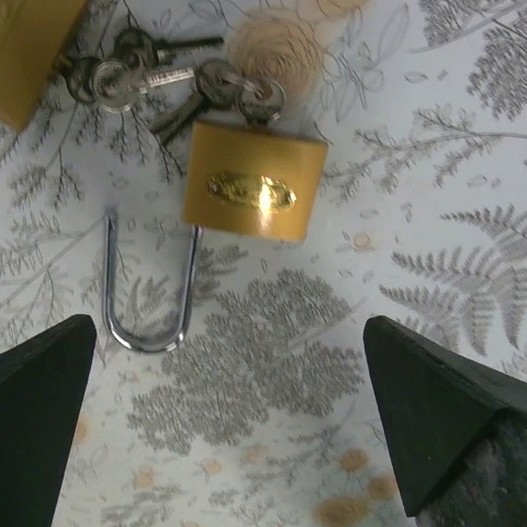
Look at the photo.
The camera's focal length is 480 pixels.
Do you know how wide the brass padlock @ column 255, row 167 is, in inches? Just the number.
2.2
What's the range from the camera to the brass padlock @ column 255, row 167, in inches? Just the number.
7.8
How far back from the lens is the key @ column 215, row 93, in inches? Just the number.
7.6
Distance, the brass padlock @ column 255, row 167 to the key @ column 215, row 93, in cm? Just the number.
3.4
